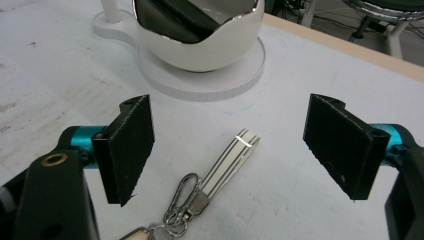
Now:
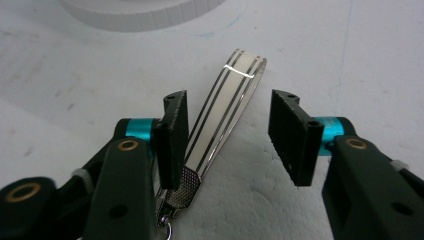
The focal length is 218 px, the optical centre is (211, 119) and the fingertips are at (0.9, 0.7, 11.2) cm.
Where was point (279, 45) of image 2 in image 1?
[271, 129]
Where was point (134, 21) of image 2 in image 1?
[185, 95]
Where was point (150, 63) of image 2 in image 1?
[189, 123]
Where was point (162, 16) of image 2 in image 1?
[203, 96]
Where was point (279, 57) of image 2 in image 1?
[270, 137]
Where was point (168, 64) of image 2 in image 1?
[200, 126]
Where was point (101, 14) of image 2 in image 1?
[166, 86]
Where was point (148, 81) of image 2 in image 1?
[186, 134]
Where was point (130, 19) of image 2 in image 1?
[183, 93]
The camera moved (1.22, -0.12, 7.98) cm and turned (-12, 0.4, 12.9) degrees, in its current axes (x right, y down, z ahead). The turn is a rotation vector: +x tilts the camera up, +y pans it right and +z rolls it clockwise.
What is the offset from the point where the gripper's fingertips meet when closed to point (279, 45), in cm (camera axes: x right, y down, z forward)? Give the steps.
In image 1: (271, 129)
Lens distortion: small
Without the rotation = (271, 129) rotated by (12, -0.4, -12.9) degrees = (266, 70)
Disparity in y = 70 - 45 = 25 px
Pixels from centre = 70 - 119 = -49 px
Depth = (focal length × move down - pixels from centre × move ahead) / disparity = (218 × (-0.12) - (-49) × 7.98) / 25 = (-26.16 - (-391.02)) / 25 = 364.86 / 25 = 14.6 cm
Right of the camera = (x - centre x) × depth / focal length = (279 - 211) × 14.6 / 218 = 4.6 cm
Down from the camera = (y - centre y) × depth / focal length = (45 - 119) × 14.6 / 218 = -5.0 cm
Offset = (right, down, depth) - fingertips = (4.6, -5.0, 14.6) - (0.9, 0.7, 11.2) = (3.7, -5.7, 3.4) cm
If I closed now, would that point be between the fingertips? no
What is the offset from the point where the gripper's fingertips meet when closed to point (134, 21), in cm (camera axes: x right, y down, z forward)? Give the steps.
In image 1: (185, 95)
Lens distortion: small
Without the rotation = (185, 95) rotated by (12, -0.4, -12.9) degrees = (172, 54)
Disparity in x = 172 - 134 = 38 px
Pixels from centre = 172 - 211 = -39 px
Depth = (focal length × move right - pixels from centre × move ahead) / disparity = (218 × 1.22 - (-39) × 7.98) / 38 = (265.96 - (-311.22)) / 38 = 577.18 / 38 = 15.2 cm
Right of the camera = (x - centre x) × depth / focal length = (134 - 211) × 15.2 / 218 = -5.4 cm
Down from the camera = (y - centre y) × depth / focal length = (21 - 119) × 15.2 / 218 = -6.8 cm
Offset = (right, down, depth) - fingertips = (-5.4, -6.8, 15.2) - (0.9, 0.7, 11.2) = (-6.3, -7.5, 4.0) cm
If I closed now, would that point be between the fingertips? no
